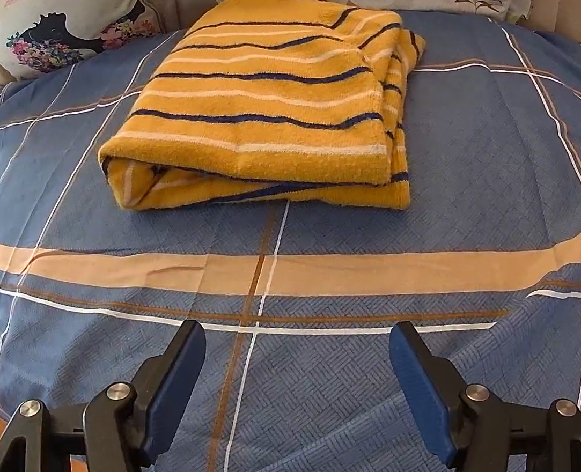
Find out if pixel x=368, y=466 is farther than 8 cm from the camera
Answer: yes
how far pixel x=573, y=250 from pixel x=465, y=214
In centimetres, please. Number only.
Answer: 8
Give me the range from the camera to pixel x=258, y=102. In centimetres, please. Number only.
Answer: 19
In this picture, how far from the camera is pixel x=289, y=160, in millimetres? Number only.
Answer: 174
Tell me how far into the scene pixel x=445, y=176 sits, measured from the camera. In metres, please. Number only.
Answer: 0.20
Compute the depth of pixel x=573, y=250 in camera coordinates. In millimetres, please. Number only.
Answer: 150
